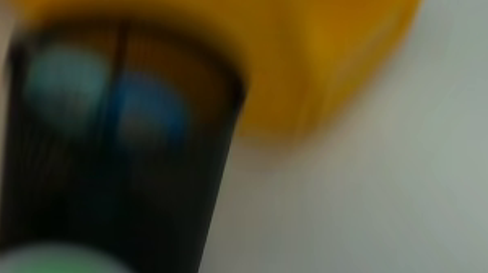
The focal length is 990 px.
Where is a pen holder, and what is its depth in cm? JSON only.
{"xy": [116, 160], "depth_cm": 31.5}
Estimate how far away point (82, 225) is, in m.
0.334
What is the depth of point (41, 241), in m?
0.343
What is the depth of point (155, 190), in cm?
33.0
